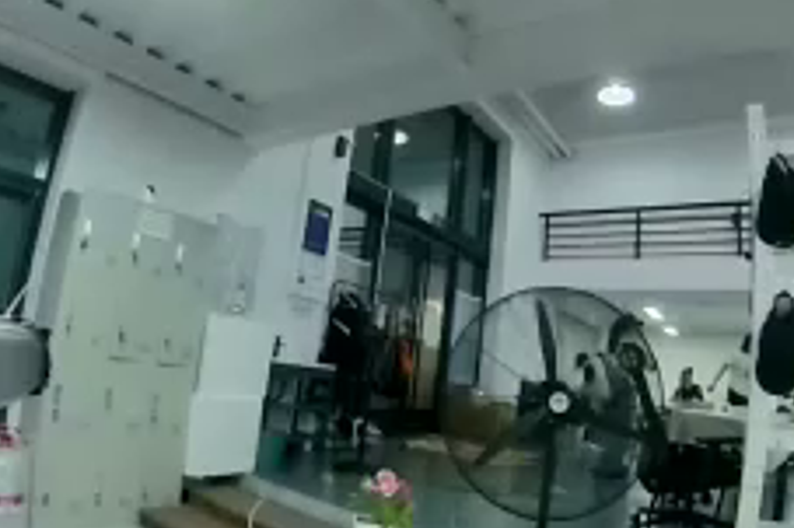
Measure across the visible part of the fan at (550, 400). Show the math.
Real size ≈ 78.2 cm
Edges: (473, 319), (630, 484)
Size in pixels = √((630 - 473)² + (484 - 319)²) = 228 px
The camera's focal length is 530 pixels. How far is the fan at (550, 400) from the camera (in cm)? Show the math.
Distance from the camera = focal length · real size / size in pixels = 530 · 78.2 / 228 = 181.8 cm
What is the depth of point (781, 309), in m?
1.24
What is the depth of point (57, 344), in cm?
243.4
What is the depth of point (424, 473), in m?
4.02
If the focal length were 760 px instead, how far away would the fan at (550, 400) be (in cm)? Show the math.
Distance from the camera = focal length · real size / size in pixels = 760 · 78.2 / 228 = 260.7 cm
